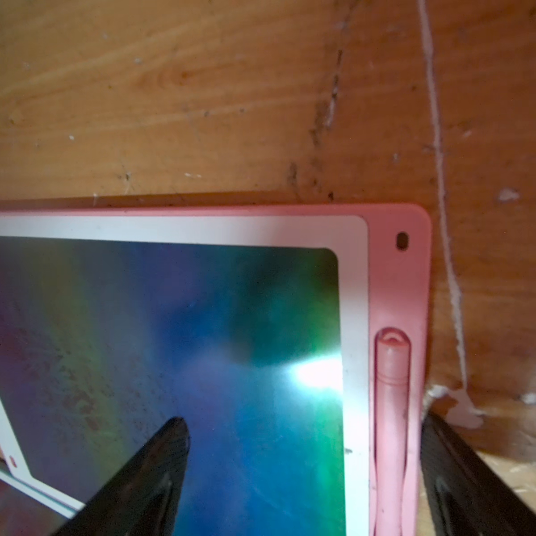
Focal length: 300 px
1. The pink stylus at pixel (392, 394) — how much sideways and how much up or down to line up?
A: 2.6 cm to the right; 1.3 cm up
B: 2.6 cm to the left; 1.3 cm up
A: 2.6 cm to the right; 1.3 cm up
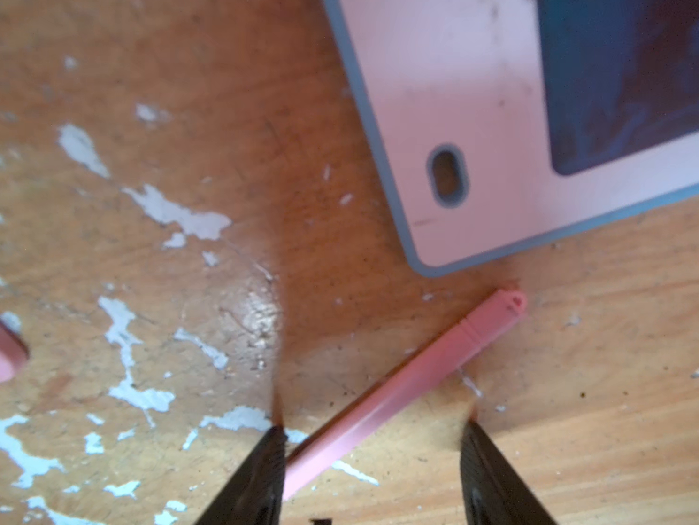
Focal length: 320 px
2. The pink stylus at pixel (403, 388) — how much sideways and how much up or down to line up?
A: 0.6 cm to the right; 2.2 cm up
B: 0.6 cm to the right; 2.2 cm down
A: 0.6 cm to the right; 2.2 cm up
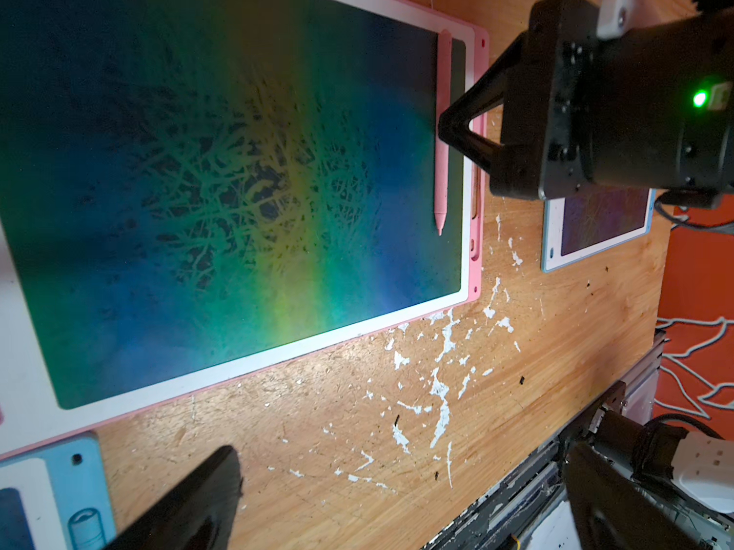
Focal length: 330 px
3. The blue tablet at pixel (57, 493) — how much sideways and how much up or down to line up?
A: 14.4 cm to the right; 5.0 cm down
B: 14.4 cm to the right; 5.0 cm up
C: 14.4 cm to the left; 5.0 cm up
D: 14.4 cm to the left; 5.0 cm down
D: 14.4 cm to the left; 5.0 cm down
